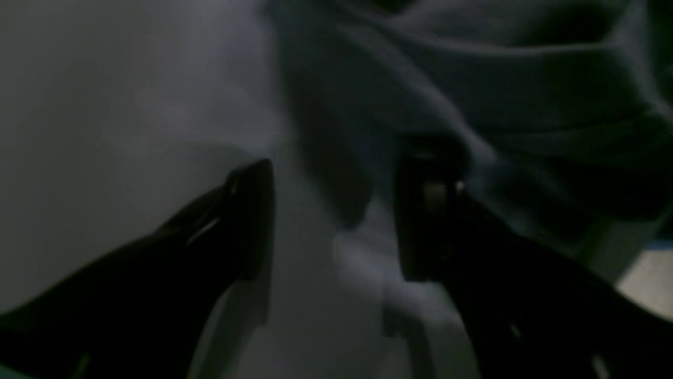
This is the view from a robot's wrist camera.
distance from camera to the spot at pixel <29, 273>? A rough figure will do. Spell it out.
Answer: ten centimetres
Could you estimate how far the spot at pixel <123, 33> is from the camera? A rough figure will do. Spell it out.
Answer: eleven centimetres
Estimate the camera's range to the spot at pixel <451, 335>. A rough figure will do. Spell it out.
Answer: thirteen centimetres
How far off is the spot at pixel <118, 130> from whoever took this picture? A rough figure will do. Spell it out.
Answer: eleven centimetres
